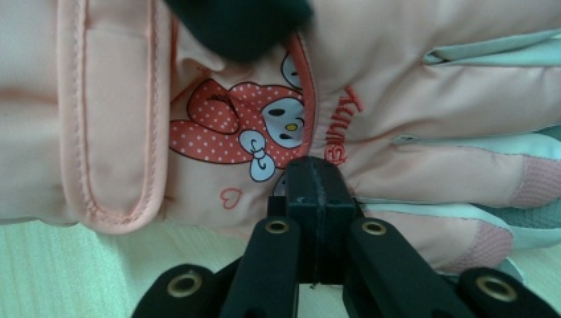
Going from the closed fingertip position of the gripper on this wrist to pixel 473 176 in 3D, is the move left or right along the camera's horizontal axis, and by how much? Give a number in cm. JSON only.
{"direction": "right", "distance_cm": 5.8}

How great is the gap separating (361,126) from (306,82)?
1.04 inches

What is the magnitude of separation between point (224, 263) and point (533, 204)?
0.381 ft

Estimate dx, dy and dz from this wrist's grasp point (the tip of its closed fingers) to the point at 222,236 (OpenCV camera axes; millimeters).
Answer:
(-35, 28, 17)

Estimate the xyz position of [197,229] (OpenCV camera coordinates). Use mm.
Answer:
(-38, 33, 133)

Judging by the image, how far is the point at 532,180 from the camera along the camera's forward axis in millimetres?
98

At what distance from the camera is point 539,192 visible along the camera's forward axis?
9.9 centimetres

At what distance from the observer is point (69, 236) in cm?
13.7

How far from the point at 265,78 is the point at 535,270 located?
0.114 m

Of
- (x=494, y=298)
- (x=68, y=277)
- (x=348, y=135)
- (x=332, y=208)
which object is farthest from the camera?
(x=68, y=277)

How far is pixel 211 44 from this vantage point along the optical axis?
0.069m

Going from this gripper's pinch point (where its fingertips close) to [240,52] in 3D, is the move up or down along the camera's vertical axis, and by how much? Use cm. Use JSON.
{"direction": "up", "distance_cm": 3.3}

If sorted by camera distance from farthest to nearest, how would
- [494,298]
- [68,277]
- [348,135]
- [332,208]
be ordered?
[68,277], [348,135], [332,208], [494,298]

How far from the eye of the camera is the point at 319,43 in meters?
0.076

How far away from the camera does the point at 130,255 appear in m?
0.130

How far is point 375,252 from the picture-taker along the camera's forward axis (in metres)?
0.060

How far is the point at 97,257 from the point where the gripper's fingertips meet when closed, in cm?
10.2

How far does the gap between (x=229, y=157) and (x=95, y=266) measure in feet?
0.305

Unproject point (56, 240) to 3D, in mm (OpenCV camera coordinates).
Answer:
(-107, 39, 137)

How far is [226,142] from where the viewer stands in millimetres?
87

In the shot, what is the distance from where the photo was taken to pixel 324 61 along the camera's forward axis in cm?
8.0

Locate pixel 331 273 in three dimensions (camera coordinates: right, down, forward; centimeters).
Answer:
(1.4, 3.0, 7.6)

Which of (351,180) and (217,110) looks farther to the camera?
(351,180)

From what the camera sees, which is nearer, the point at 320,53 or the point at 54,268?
the point at 320,53

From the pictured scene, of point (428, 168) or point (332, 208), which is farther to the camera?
point (428, 168)

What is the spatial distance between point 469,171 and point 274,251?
78mm

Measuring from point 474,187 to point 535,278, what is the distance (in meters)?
0.041
